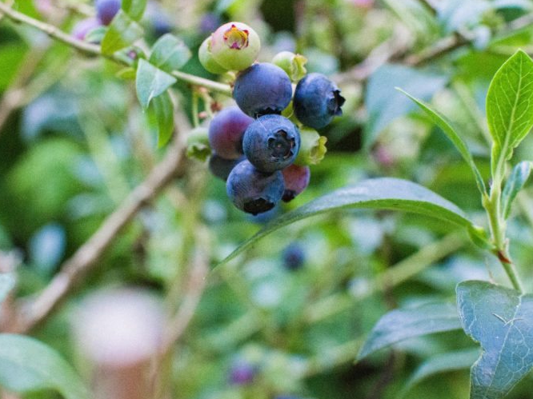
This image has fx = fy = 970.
Before I do anything, I need to know how wide the cluster of blueberries at <265, 120> is. [millimetres]
30
Ignore everything else; how wide is the ripe blue blueberry at <262, 89> in millimetres?
13
Need depth of the light green leaf at <368, 201> from the camera. [millimetres]
219
I want to know how far the blueberry at <270, 142> is from the camera. [millimetres]
209
Width of the blueberry at <270, 142> please. [millimetres]
13
